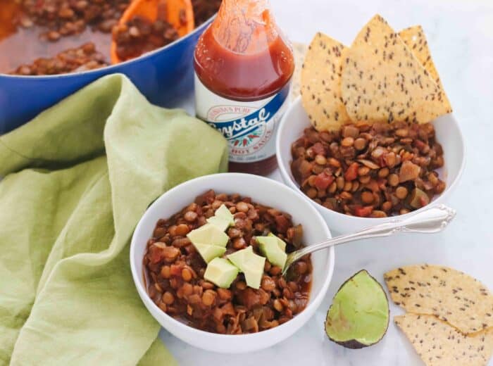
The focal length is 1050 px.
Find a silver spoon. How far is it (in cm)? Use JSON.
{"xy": [385, 229], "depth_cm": 63.5}
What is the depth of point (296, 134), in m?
0.709
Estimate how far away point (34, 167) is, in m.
0.698
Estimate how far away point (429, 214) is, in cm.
63.8
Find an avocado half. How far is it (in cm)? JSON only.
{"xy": [358, 312], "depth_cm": 62.8}
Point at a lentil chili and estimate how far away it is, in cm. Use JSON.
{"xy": [239, 298], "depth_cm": 60.6}
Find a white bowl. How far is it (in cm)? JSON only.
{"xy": [258, 196], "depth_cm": 66.6}
